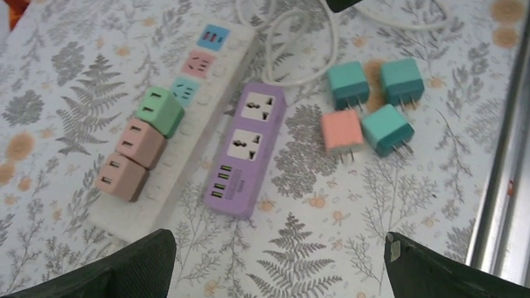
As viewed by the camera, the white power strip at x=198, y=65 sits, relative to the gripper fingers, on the left.
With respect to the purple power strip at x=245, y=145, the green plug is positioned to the left in the frame.
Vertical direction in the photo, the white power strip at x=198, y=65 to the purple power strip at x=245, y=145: down.
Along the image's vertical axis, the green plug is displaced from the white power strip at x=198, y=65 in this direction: down.
